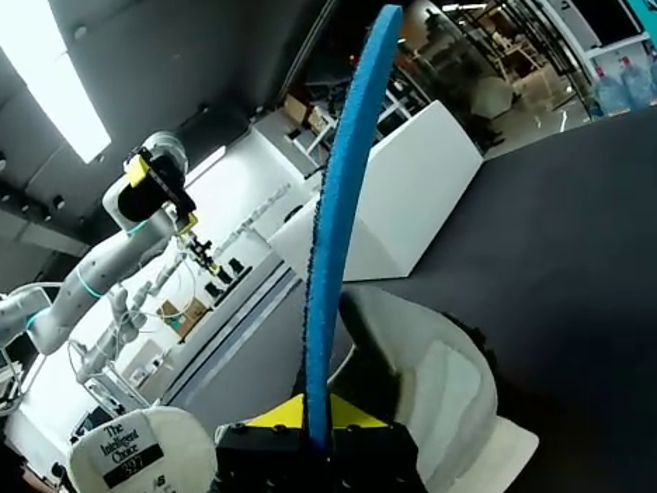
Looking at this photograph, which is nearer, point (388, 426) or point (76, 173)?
point (388, 426)

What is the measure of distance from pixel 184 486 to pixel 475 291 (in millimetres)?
269

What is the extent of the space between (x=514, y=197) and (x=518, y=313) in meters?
0.196

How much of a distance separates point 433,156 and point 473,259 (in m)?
0.196

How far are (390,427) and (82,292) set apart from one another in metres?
0.695

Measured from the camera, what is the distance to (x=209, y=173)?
4632mm

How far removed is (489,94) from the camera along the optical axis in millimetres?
3922

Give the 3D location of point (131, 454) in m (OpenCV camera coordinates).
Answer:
(-0.090, 0.091, 0.086)

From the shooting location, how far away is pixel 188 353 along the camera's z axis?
4.952ft

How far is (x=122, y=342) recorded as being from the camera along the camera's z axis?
1.339 meters

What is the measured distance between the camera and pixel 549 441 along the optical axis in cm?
9.5

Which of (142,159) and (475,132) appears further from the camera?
(475,132)

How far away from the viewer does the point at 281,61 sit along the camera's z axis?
12.297ft

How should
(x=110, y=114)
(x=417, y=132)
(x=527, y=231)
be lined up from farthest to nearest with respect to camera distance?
(x=110, y=114) → (x=417, y=132) → (x=527, y=231)

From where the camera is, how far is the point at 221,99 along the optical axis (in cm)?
459.8

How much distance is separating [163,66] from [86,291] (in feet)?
11.709

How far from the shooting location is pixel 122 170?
377.9 cm

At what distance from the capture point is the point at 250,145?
16.187ft

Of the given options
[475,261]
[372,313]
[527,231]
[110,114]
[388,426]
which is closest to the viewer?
[388,426]

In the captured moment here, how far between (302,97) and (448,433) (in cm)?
499.6

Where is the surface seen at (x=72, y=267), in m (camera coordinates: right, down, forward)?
(-4.208, 0.161, 3.504)

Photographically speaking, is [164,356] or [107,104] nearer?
[107,104]

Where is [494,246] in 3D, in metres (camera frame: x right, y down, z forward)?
(0.175, -0.005, 0.277)
